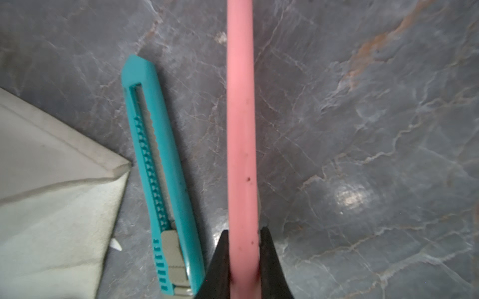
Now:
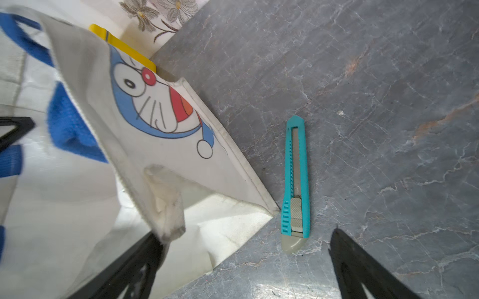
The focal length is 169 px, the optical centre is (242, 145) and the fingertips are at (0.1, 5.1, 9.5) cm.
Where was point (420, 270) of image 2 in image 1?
[358, 289]
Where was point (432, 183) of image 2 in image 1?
[377, 158]
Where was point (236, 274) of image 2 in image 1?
out of view
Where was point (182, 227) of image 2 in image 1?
out of view
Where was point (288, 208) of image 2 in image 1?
[161, 250]
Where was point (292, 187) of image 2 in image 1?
[161, 210]
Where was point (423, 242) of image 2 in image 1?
[363, 253]
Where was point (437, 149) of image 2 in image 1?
[386, 94]
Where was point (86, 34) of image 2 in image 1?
out of view
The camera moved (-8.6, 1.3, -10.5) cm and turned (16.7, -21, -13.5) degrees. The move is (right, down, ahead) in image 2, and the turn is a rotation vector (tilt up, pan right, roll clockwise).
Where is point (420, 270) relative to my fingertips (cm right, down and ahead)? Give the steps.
In image 1: (358, 289)
Lens distortion: small
Corrected for the turn = (358, 289) rotated by (-16.7, 21, 13.5) degrees = (519, 631)
Disparity in y = 631 - 270 = 361 px
Pixels from centre = 631 - 145 = 486 px
Depth = (focal length * move down - pixels from centre * move ahead) / disparity = (169 * 1.3 - 486 * (-10.5)) / 361 = (219.7 - (-5103)) / 361 = 5322.7 / 361 = 14.7 cm
Right of the camera ≈ 15.5 cm
Down from the camera ≈ 10.2 cm
From the fingertips = (right, down, depth) - fingertips = (15.5, 10.2, 14.7) - (0.1, 5.1, 9.5) = (15.4, 5.1, 5.2) cm
Between the fingers? no
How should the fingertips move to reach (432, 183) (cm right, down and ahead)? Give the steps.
In image 1: (377, 158)
Lens distortion: small
Corrected for the turn = (377, 158) rotated by (-16.7, 21, 13.5) degrees = (545, 303)
Disparity in y = 303 - 183 = 120 px
Pixels from centre = 303 - 145 = 158 px
Depth = (focal length * move down - pixels from centre * move ahead) / disparity = (169 * 1.3 - 158 * (-10.5)) / 120 = (219.7 - (-1659)) / 120 = 1878.7 / 120 = 15.7 cm
Right of the camera ≈ 17.7 cm
Down from the camera ≈ 3.3 cm
From the fingertips = (right, down, depth) - fingertips = (17.7, 3.3, 15.7) - (0.1, 5.1, 9.5) = (17.6, -1.8, 6.2) cm
Between the fingers? no
